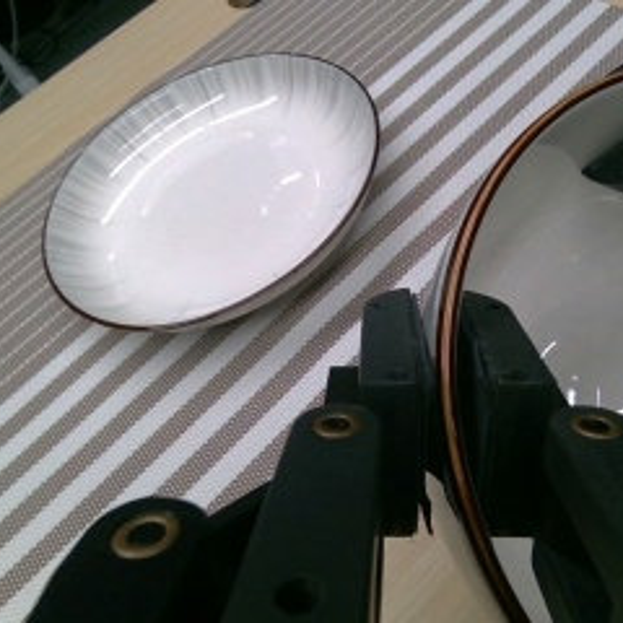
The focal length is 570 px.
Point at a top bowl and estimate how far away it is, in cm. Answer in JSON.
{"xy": [206, 203], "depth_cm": 30.6}
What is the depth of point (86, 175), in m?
0.31
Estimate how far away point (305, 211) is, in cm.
28.6
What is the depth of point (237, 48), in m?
0.40
